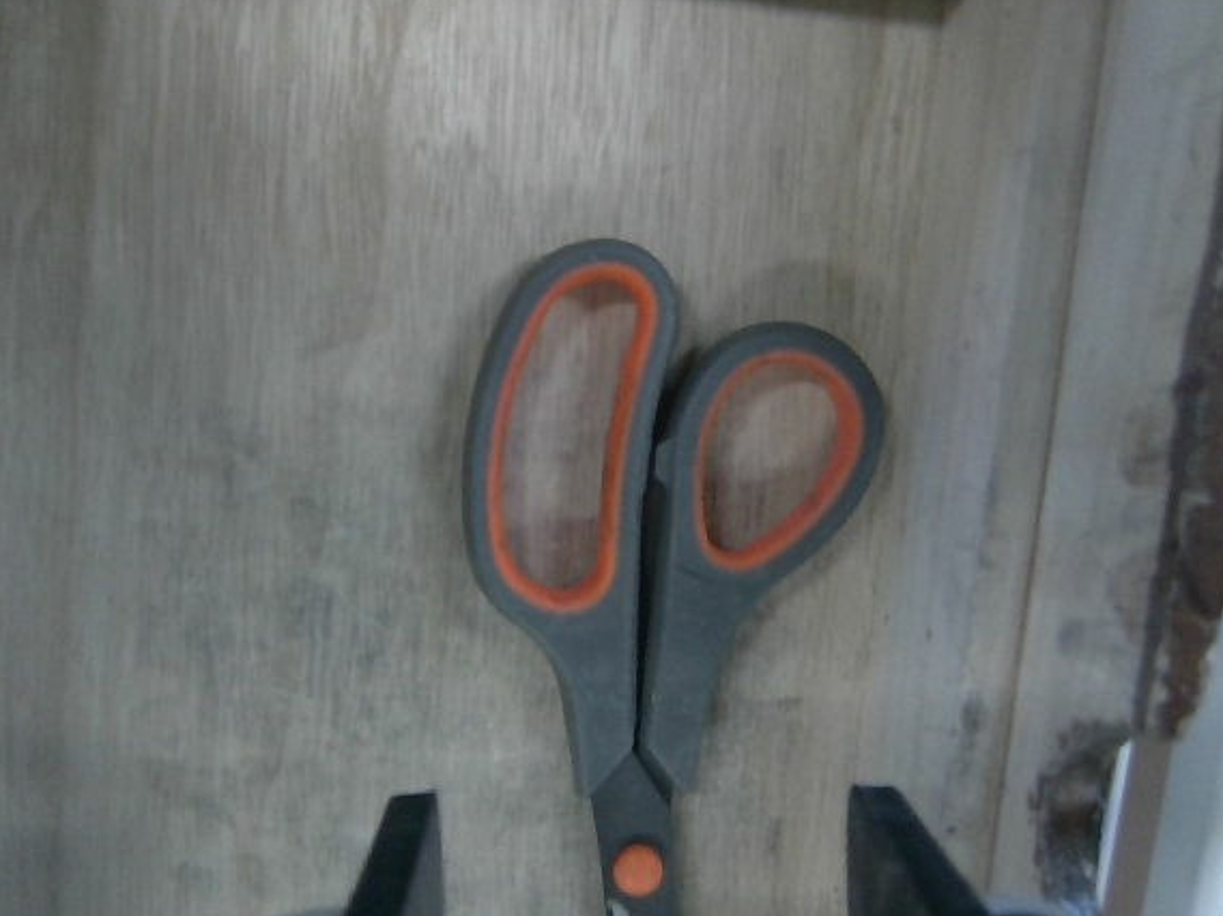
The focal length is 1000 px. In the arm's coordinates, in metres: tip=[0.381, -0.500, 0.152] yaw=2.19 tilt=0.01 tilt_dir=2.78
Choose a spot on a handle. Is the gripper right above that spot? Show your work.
Handle: pixel (585, 620)
Spot straight below the gripper: (629, 756)
Error right in the picture ≈ -0.008 m
Error up in the picture ≈ 0.028 m
Picture right, in the arm's axes = (cos(yaw), sin(yaw)) = (cos(2.19), sin(2.19)) = (-0.580, 0.814)
Picture up, in the arm's axes = (-sin(yaw), cos(yaw)) = (-0.814, -0.580)
Move = error right × picture right + error up × picture up = -0.008 × (-0.580, 0.814) + 0.028 × (-0.814, -0.580) = (-0.018, -0.023) m
Target = tip + move = (0.381, -0.500) + (-0.018, -0.023) = (0.363, -0.523) m
Length of the move = √((-0.018)² + (-0.023)²) = 0.029 m
Lined up (within 0.02 m)? 0.029 ≥ 0.02, so no
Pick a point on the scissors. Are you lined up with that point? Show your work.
Scissors: pixel (637, 637)
Spot straight below the gripper: (629, 756)
Error right in the picture ≈ 0.002 m
Error up in the picture ≈ 0.023 m
Picture right, in the arm's axes = (cos(yaw), sin(yaw)) = (cos(2.19), sin(2.19)) = (-0.580, 0.814)
Picture up, in the arm's axes = (-sin(yaw), cos(yaw)) = (-0.814, -0.580)
Move = error right × picture right + error up × picture up = 0.002 × (-0.580, 0.814) + 0.023 × (-0.814, -0.580) = (-0.020, -0.012) m
Target = tip + move = (0.381, -0.500) + (-0.020, -0.012) = (0.361, -0.512) m
Length of the move = √((-0.020)² + (-0.012)²) = 0.023 m
Lined up (within 0.02 m)? 0.023 ≥ 0.02, so no
